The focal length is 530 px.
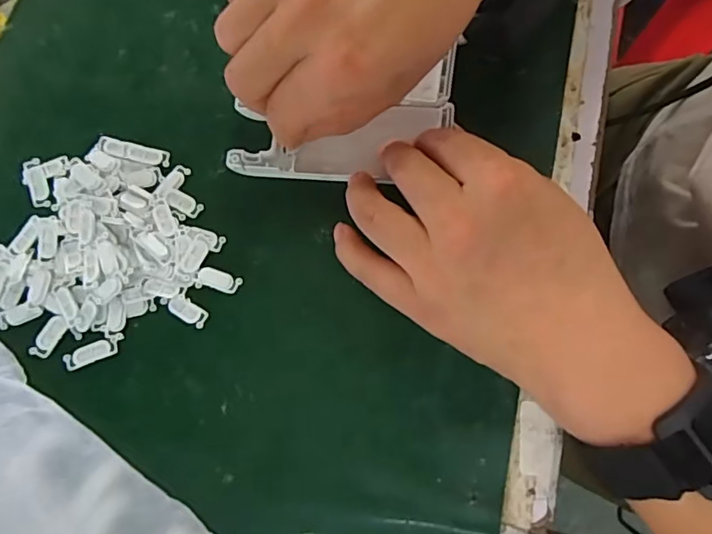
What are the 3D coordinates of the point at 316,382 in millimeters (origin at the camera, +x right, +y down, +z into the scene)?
(-17, 51, 236)

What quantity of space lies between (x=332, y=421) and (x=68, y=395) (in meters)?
0.115

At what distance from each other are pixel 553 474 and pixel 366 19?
19.3 centimetres

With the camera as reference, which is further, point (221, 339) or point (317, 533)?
point (221, 339)

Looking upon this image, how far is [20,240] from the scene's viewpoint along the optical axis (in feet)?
0.838

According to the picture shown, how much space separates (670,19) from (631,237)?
535 millimetres

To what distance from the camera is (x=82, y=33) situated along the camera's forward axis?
0.286m

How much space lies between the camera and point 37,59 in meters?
0.282

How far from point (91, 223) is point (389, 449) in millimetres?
168

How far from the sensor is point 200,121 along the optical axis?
0.892ft

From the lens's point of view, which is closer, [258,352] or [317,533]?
[317,533]

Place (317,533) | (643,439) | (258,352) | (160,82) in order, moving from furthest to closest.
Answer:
1. (160,82)
2. (258,352)
3. (317,533)
4. (643,439)

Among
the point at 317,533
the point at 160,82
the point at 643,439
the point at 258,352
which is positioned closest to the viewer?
the point at 643,439

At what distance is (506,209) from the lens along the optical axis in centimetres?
18.6

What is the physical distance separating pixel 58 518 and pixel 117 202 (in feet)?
0.446

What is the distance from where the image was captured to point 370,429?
22.8 centimetres

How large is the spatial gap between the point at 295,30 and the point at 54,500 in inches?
7.90

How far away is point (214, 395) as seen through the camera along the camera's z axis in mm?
233

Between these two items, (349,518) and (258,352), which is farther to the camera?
(258,352)

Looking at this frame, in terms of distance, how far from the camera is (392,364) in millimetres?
235

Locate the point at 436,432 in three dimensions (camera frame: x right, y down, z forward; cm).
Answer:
(3.4, 7.1, 22.5)

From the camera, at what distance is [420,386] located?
231 millimetres

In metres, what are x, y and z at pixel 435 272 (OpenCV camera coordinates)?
(0.029, 0.002, 0.193)
